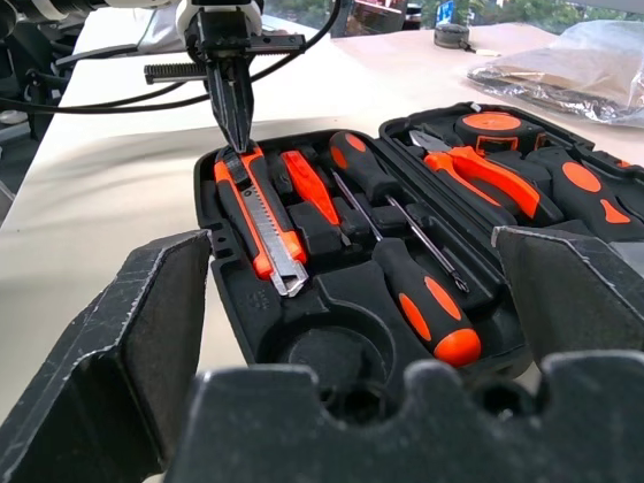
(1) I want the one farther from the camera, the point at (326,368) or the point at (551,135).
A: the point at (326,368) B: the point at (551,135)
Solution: B
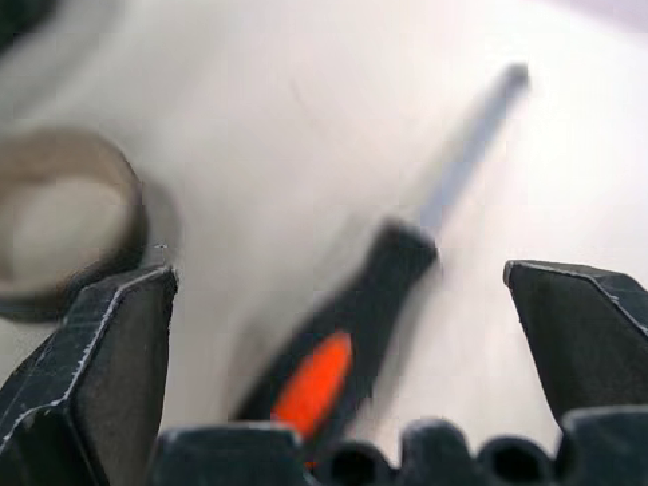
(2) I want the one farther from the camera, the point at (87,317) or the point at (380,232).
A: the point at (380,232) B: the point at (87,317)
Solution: A
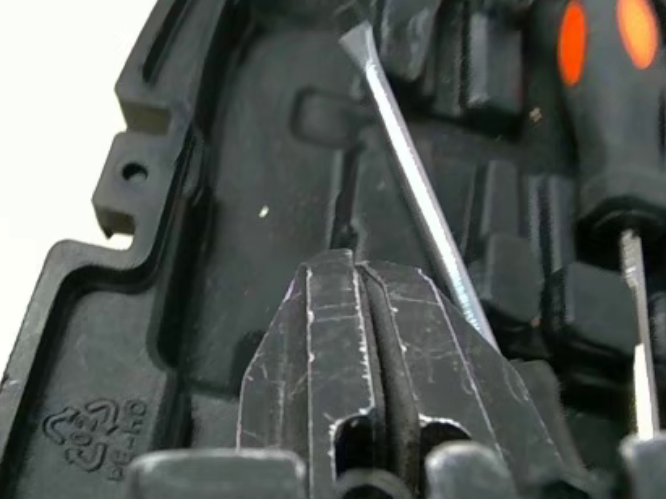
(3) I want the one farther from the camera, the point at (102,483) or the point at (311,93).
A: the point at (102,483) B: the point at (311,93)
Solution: B
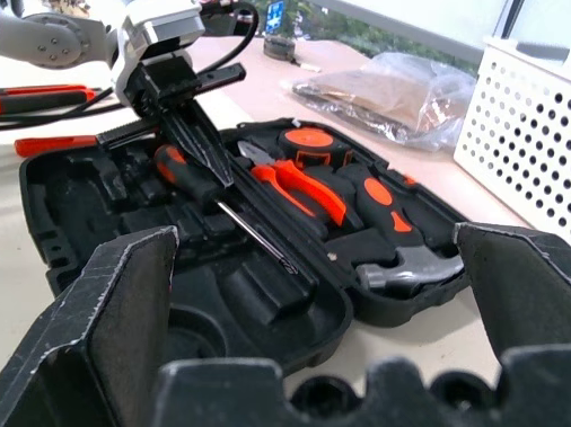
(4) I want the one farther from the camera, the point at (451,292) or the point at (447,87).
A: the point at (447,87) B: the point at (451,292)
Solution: A
